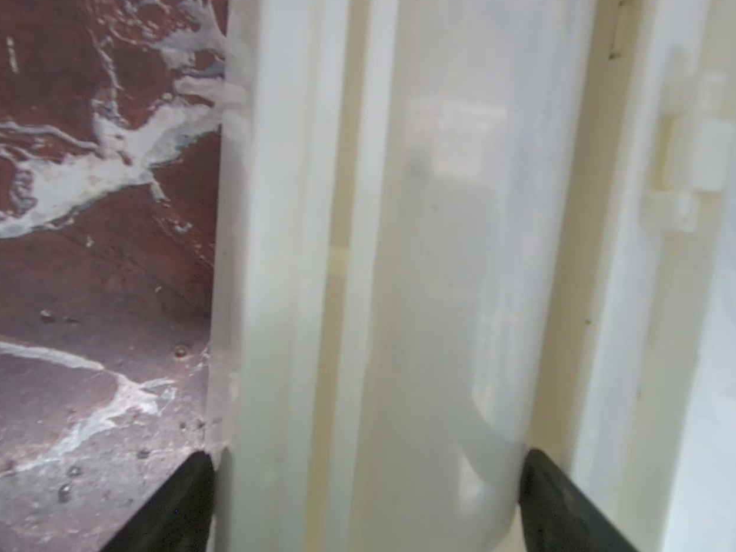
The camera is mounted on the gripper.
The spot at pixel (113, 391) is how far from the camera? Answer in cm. around 12.7 centimetres
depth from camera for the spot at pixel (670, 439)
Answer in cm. around 9.3 centimetres
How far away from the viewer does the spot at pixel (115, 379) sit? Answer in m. around 0.127 metres
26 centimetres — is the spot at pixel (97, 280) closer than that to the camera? yes
